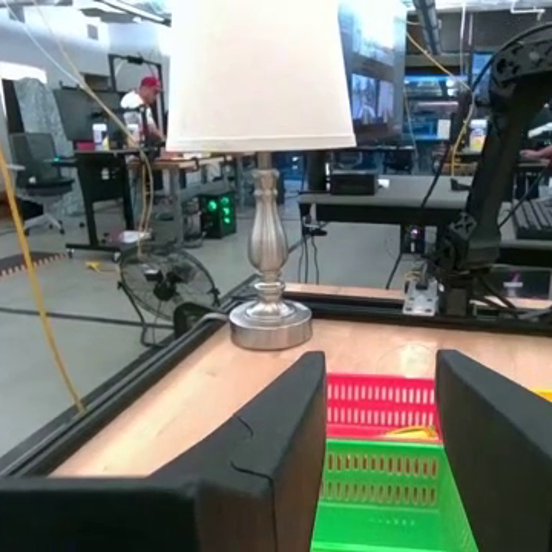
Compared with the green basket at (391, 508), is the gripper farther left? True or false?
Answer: true
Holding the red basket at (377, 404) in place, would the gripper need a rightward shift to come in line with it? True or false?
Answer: true
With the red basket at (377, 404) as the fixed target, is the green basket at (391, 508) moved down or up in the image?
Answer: up
